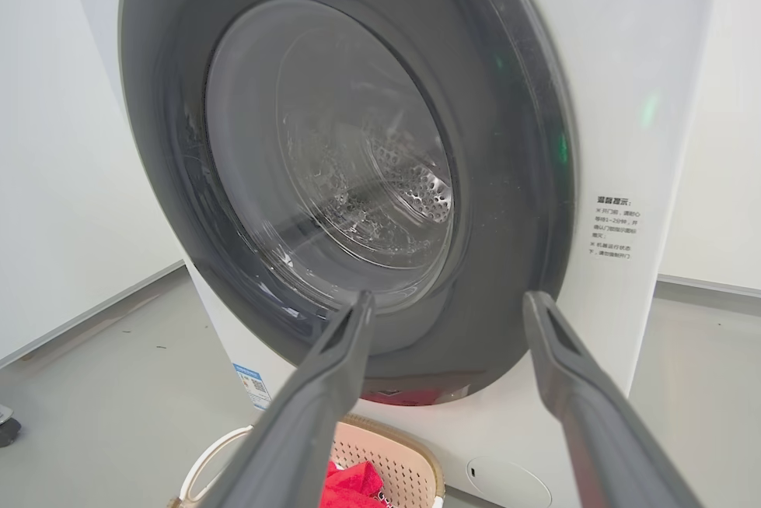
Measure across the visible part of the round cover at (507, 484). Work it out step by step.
Physical size ~ 10.8 cm
Opposite edges: (466, 464), (549, 505)
Size in the image = sqrt((549 - 466)**2 + (505 - 464)**2) = 93 px
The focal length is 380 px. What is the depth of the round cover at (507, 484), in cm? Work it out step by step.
Depth = focal length * physical size / size in the image = 380 * 10.8 / 93 = 44.1 cm
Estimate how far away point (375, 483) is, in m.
0.464
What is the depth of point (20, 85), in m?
0.748
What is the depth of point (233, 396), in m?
0.760
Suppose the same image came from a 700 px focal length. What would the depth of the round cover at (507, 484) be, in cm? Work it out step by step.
Depth = focal length * physical size / size in the image = 700 * 10.8 / 93 = 81.3 cm
